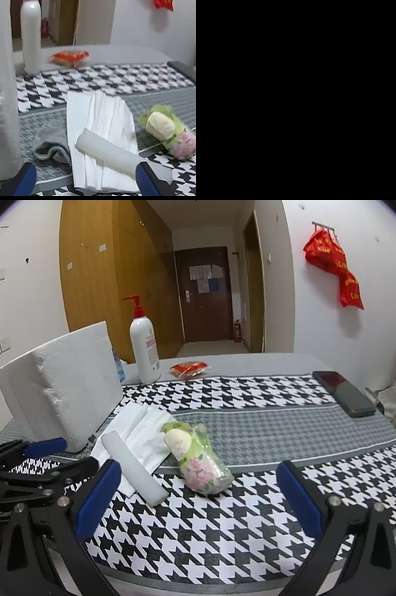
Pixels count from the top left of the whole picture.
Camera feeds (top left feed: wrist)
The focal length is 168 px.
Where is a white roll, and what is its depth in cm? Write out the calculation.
Position in the image: (108, 152)
Edge pixels: (118, 172), (128, 151)
Size in pixels = √((128 − 118)² + (172 − 151)²) = 23 px
Actual size ≈ 2.3 cm
Depth = focal length × actual size ÷ size in pixels = 168 × 2.3 ÷ 23 = 16.8 cm
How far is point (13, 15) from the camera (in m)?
2.79
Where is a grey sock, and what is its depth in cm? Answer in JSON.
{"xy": [48, 152], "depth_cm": 15.9}
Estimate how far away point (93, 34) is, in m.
1.52
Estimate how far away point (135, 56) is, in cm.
44.9
